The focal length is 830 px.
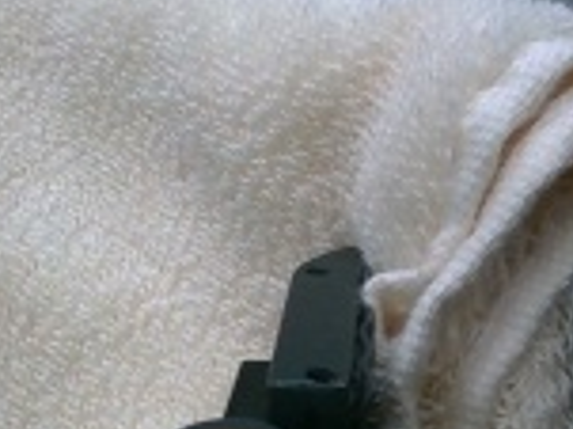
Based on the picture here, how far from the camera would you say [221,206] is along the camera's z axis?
132 millimetres

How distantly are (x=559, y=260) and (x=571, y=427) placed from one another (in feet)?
0.060

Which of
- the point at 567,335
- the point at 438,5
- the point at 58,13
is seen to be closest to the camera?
the point at 567,335

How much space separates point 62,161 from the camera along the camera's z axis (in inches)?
5.94

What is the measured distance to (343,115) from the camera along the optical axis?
11.4 centimetres

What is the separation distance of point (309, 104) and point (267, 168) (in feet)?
0.040

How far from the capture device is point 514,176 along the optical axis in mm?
87

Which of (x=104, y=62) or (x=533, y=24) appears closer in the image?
(x=533, y=24)

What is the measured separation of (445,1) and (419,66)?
0.042 feet

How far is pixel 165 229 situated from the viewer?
13.9cm

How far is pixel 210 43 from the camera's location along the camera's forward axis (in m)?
0.134

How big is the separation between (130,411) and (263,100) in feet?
0.168

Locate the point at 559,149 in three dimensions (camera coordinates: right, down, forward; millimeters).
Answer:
(29, -7, 87)

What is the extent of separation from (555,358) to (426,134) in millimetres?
30

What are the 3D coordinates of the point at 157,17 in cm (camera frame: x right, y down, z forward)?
(-2.1, -3.3, 14.4)

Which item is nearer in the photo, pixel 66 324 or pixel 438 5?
pixel 438 5

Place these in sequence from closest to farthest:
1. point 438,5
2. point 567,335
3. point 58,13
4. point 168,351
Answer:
point 567,335, point 438,5, point 168,351, point 58,13

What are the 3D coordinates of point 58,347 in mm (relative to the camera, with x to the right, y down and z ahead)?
(-36, 22, 138)

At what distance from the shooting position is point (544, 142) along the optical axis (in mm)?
87

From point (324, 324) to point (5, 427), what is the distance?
7.2cm

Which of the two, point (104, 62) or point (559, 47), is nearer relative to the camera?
point (559, 47)

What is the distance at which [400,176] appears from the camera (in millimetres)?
100

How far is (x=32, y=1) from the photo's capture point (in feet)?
0.521
